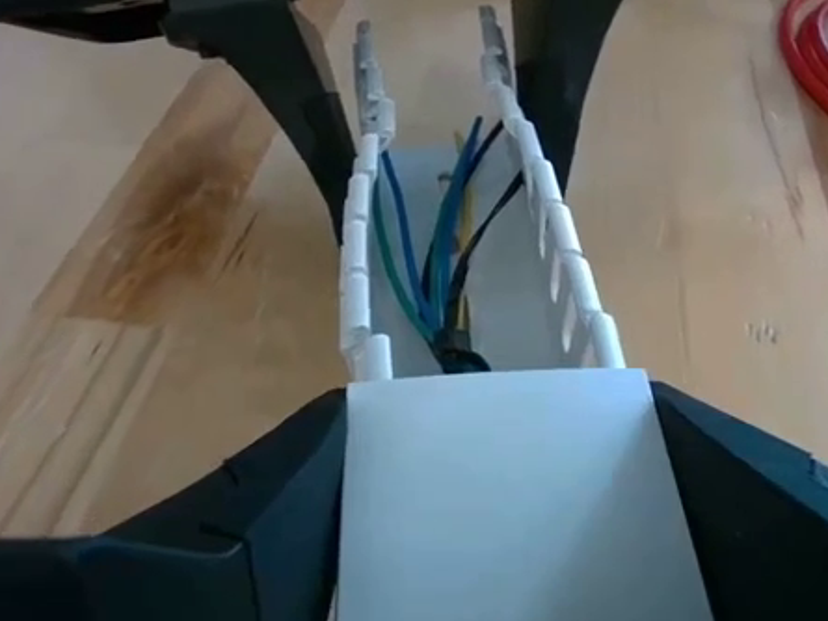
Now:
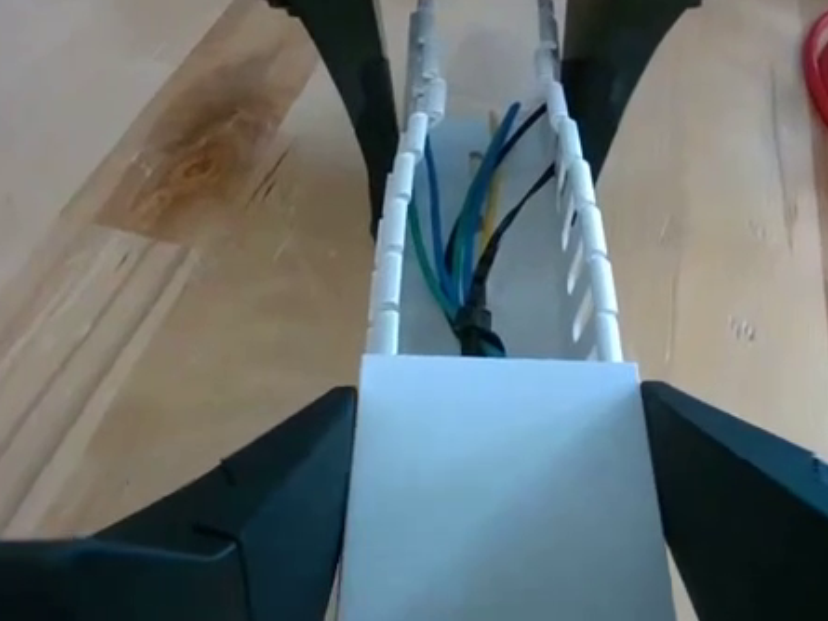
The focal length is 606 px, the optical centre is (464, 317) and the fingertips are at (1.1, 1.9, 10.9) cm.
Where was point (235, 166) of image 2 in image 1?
[205, 237]
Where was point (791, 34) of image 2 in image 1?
[764, 18]
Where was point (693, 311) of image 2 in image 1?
[704, 316]
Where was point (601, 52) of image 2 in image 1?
[549, 51]
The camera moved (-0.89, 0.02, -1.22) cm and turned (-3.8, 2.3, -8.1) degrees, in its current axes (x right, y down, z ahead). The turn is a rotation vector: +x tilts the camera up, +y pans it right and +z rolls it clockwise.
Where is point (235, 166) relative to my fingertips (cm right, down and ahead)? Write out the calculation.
Match in image 1: (205, 237)
Lens distortion: small
With the camera's turn undone = (205, 237) rotated by (3.8, -2.3, 8.1) degrees = (189, 155)
Parallax in x = 189 - 235 = -46 px
Pixels from centre = 189 - 464 = -275 px
Depth = (focal length · move right - pixels from centre · move ahead) / parallax = (606 · (-0.89) - (-275) · (-1.22)) / (-46) = (-539.34 - 335.5) / (-46) = -874.84 / (-46) = 19.0 cm
Right of the camera = (x - centre x) · depth / focal length = (235 - 464) · 19.0 / 606 = -7.2 cm
Down from the camera = (y - centre y) · depth / focal length = (166 - 317) · 19.0 / 606 = -4.7 cm
From the fingertips = (right, down, depth) - fingertips = (-7.2, -4.7, 19.0) - (1.1, 1.9, 10.9) = (-8.3, -6.6, 8.1) cm
If I closed now, would that point be between the fingertips? no
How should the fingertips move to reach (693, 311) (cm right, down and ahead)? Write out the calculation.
Match in image 1: (704, 316)
Lens distortion: small
With the camera's turn undone = (704, 316) rotated by (3.8, -2.3, 8.1) degrees = (677, 308)
Parallax in x = 677 - 693 = -16 px
Pixels from centre = 677 - 464 = 213 px
Depth = (focal length · move right - pixels from centre · move ahead) / parallax = (606 · (-0.89) - 213 · (-1.22)) / (-16) = (-539.34 - (-259.86)) / (-16) = -279.48 / (-16) = 17.5 cm
Right of the camera = (x - centre x) · depth / focal length = (693 - 464) · 17.5 / 606 = 6.6 cm
Down from the camera = (y - centre y) · depth / focal length = (311 - 317) · 17.5 / 606 = -0.2 cm
From the fingertips = (right, down, depth) - fingertips = (6.6, -0.2, 17.5) - (1.1, 1.9, 10.9) = (5.5, -2.1, 6.6) cm
If I closed now, would that point be between the fingertips? no
